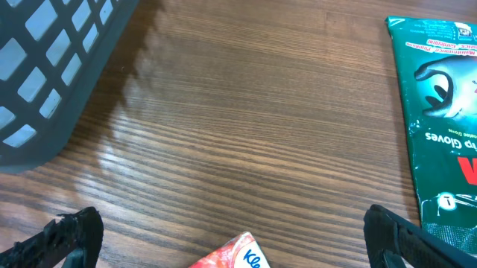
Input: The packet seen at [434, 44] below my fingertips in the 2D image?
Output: No
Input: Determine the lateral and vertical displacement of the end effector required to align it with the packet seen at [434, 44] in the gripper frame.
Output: Right: 24.3 centimetres / up: 4.3 centimetres
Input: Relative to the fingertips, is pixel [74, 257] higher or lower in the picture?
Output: Lower
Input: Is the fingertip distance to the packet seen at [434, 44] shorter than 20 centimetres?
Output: No
